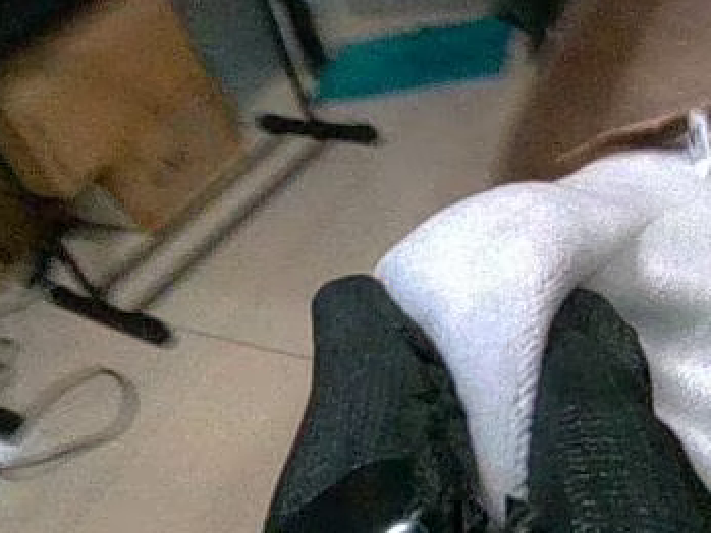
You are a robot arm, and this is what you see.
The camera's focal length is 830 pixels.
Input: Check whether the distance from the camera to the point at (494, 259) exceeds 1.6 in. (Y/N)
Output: Y
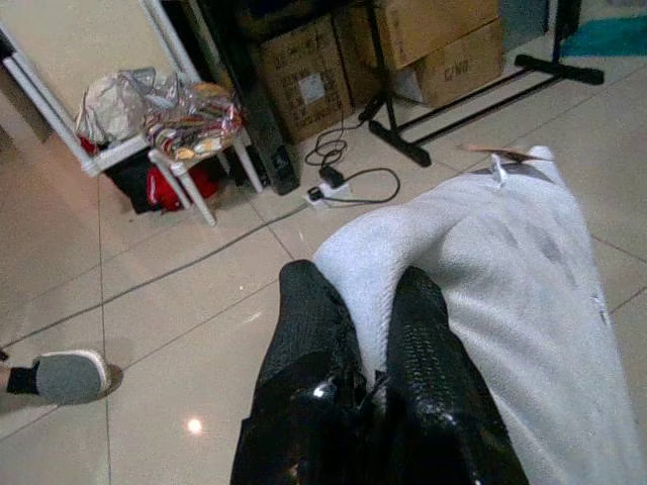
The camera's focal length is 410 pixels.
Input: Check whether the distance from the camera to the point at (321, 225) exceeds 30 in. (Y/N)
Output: Y
